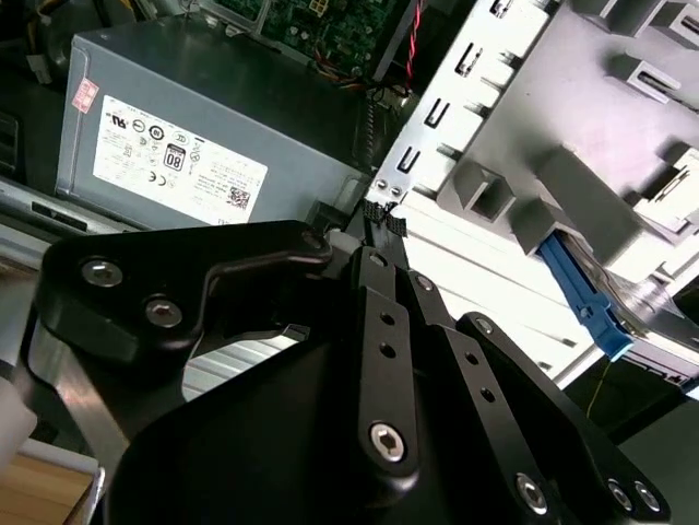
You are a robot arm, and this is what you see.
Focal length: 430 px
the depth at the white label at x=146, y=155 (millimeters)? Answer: 203 mm
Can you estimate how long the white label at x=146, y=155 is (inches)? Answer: 3.0 in
